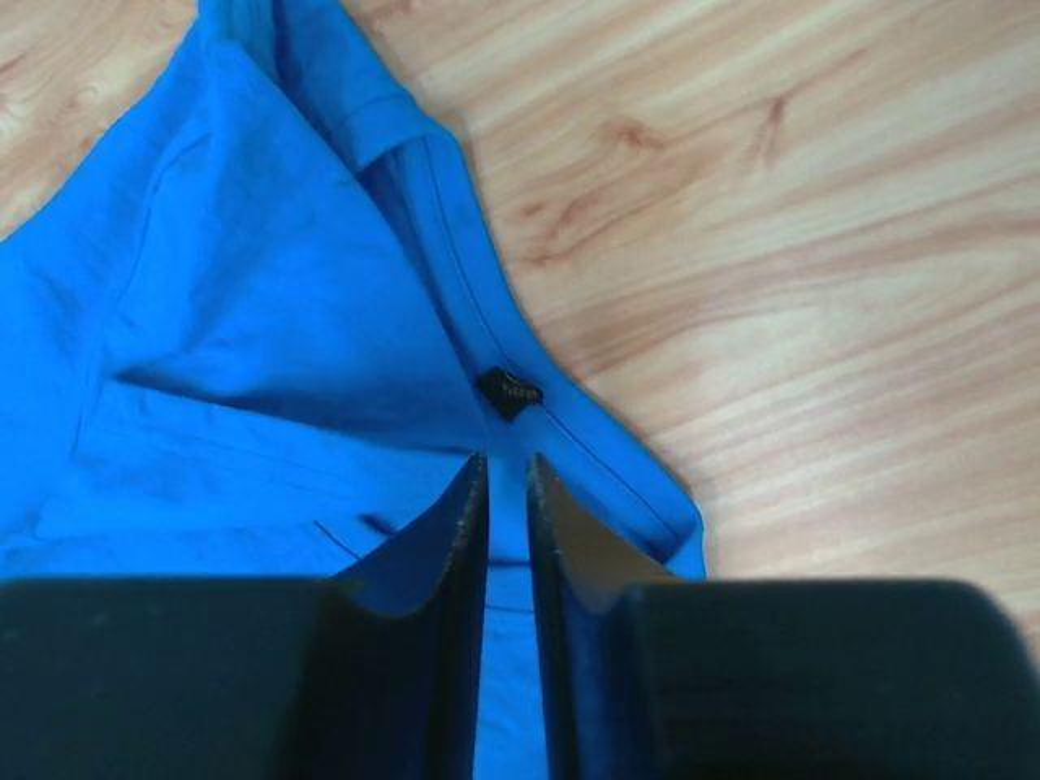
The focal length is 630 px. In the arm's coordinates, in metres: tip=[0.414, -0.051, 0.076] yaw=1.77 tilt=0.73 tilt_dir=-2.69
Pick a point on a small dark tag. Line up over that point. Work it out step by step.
Small dark tag: pixel (507, 394)
Spot straight below the gripper: (547, 424)
Error right in the image ≈ -0.012 m
Error up in the image ≈ 0.010 m
Image right, in the arm's axes = (cos(yaw), sin(yaw)) = (cos(1.77), sin(1.77)) = (-0.198, 0.980)
Image up, in the arm's axes = (-sin(yaw), cos(yaw)) = (-0.980, -0.198)
Move = error right × image right + error up × image up = -0.012 × (-0.198, 0.980) + 0.010 × (-0.980, -0.198) = (-0.007, -0.014) m
Goal = tip + move = (0.414, -0.051) + (-0.007, -0.014) = (0.407, -0.065) m
Length of the move = √((-0.007)² + (-0.014)²) = 0.016 m
Already lined up (within 0.02 m)? 0.016 < 0.02, so yes
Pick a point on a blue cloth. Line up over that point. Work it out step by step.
Blue cloth: pixel (257, 307)
Spot straight below the gripper: (547, 424)
Error right in the image ≈ -0.093 m
Error up in the image ≈ 0.036 m
Image right, in the arm's axes = (cos(yaw), sin(yaw)) = (cos(1.77), sin(1.77)) = (-0.198, 0.980)
Image up, in the arm's axes = (-sin(yaw), cos(yaw)) = (-0.980, -0.198)
Move = error right × image right + error up × image up = -0.093 × (-0.198, 0.980) + 0.036 × (-0.980, -0.198) = (-0.017, -0.098) m
Goal = tip + move = (0.414, -0.051) + (-0.017, -0.098) = (0.397, -0.149) m
Length of the move = √((-0.017)² + (-0.098)²) = 0.099 m
Already lined up (within 0.02 m)? 0.099 ≥ 0.02, so no
